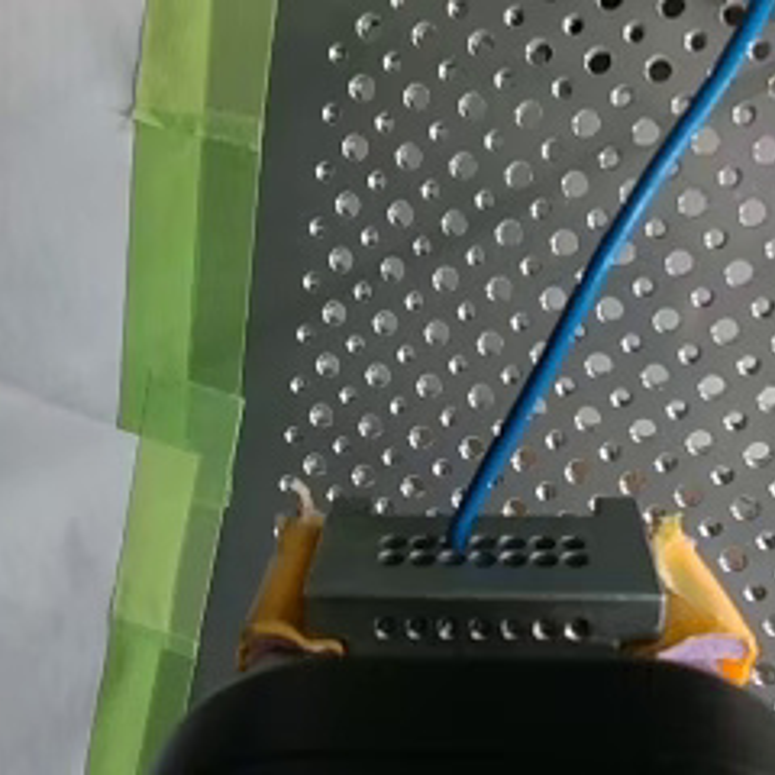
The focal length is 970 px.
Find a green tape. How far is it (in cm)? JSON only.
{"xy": [205, 40], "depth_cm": 34.9}
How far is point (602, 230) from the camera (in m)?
0.335
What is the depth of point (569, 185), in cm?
33.5
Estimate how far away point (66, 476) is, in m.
0.402
